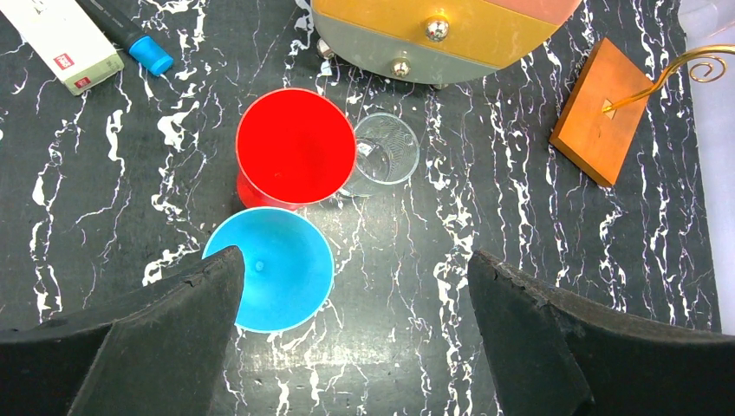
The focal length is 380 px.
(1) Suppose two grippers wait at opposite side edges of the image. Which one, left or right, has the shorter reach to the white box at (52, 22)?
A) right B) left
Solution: B)
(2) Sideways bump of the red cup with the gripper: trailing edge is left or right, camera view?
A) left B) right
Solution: B)
